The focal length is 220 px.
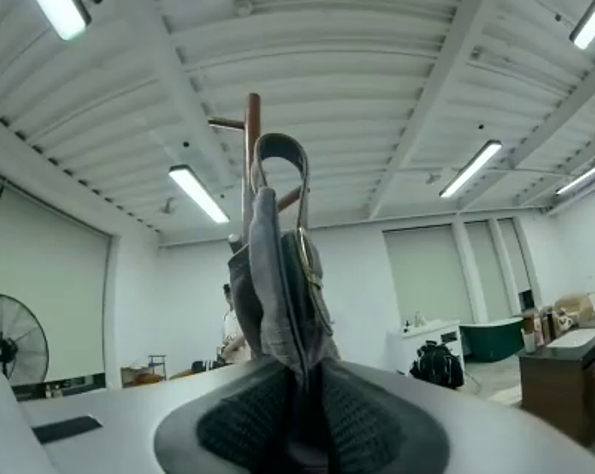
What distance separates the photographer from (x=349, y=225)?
5115mm

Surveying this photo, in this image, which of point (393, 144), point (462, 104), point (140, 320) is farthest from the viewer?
point (140, 320)

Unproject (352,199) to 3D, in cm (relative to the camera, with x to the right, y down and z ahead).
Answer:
(111.1, -77.3, 446.8)

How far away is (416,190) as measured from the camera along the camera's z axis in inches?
165.47

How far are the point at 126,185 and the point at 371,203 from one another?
4.552 meters

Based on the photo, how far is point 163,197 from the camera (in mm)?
3618

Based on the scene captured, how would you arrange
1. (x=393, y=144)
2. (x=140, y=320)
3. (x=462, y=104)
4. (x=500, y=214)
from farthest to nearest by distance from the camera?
(x=500, y=214)
(x=140, y=320)
(x=393, y=144)
(x=462, y=104)

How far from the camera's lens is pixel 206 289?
4.725m

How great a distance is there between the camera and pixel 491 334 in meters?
3.519

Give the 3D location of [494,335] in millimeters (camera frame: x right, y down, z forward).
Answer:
(4063, 1991, 3465)

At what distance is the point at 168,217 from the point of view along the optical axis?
4.284 metres

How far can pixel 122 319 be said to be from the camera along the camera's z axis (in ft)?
11.495

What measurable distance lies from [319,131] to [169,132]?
1821mm

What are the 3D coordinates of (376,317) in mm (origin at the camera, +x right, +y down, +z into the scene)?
(1685, 1729, 4486)

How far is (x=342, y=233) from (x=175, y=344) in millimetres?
4511

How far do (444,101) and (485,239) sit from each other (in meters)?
4.720

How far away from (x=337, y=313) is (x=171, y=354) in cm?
379.4

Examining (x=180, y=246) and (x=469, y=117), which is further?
(x=180, y=246)

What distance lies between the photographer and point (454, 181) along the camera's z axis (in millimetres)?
3170

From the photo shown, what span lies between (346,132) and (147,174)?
290.2cm

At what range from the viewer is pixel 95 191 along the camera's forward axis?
3082 millimetres

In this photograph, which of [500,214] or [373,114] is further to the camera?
[500,214]

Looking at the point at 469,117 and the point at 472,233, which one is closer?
the point at 469,117
